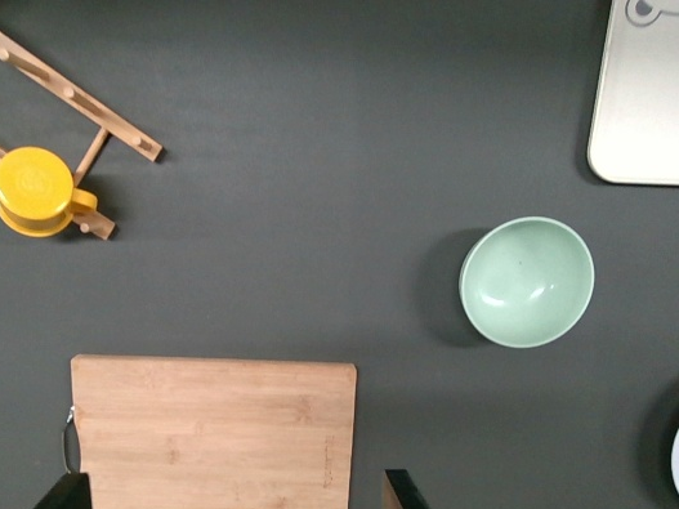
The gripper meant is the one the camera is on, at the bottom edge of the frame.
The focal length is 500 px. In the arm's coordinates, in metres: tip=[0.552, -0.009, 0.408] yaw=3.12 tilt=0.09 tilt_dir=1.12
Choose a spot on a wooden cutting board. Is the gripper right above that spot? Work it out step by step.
Wooden cutting board: at (208, 451)
Spot straight below the gripper: (275, 307)
Gap right in the image ≈ -0.083 m
Gap up in the image ≈ -0.171 m
Image right, in the arm's axes = (cos(yaw), sin(yaw)) = (cos(3.12), sin(3.12)) = (-1.000, 0.022)
Image up, in the arm's axes = (-sin(yaw), cos(yaw)) = (-0.022, -1.000)
Move = gap right * image right + gap up * image up = -0.083 * (-1.000, 0.022) + (-0.171) * (-0.022, -1.000) = (0.087, 0.169) m
Goal = tip + move = (0.552, -0.009) + (0.087, 0.169) = (0.639, 0.160) m
Distance to move = sqrt(0.087^2 + 0.169^2) = 0.190 m
Lined up (within 0.02 m)? 0.190 >= 0.02, so no
